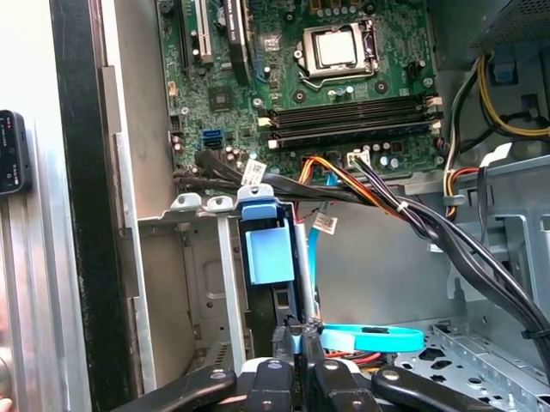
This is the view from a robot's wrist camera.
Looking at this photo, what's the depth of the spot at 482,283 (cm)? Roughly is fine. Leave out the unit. 20
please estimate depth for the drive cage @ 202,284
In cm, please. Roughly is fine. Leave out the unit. 32
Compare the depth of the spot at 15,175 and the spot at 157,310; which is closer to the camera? spot at 157,310
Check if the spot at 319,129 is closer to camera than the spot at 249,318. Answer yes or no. No
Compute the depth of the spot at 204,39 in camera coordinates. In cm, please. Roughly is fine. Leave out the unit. 30
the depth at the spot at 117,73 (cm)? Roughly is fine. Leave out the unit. 16
